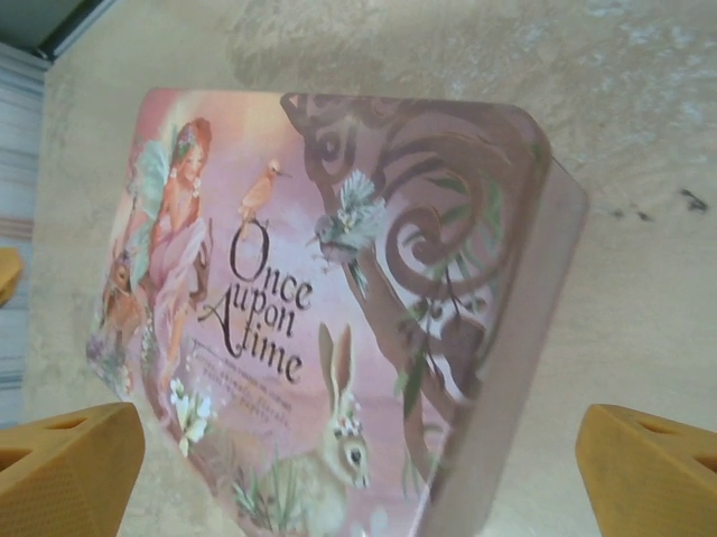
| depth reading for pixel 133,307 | 251 mm |
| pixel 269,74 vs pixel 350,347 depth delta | 175 mm |
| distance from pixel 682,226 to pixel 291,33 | 275 mm |
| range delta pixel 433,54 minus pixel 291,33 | -74 mm |
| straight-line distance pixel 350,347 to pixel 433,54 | 176 mm |
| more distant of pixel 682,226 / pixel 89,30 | pixel 89,30 |
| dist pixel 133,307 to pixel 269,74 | 194 mm |
